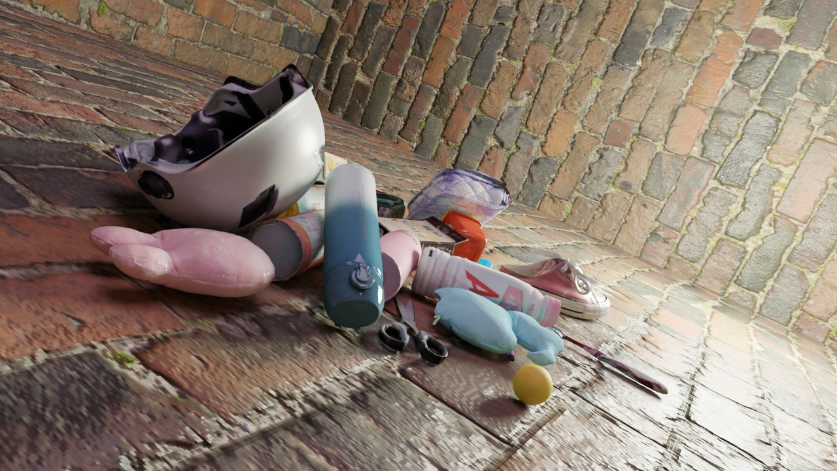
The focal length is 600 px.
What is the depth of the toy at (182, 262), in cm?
55.0
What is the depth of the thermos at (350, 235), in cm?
66.2
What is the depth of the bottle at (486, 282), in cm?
80.9
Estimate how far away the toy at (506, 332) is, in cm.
73.0
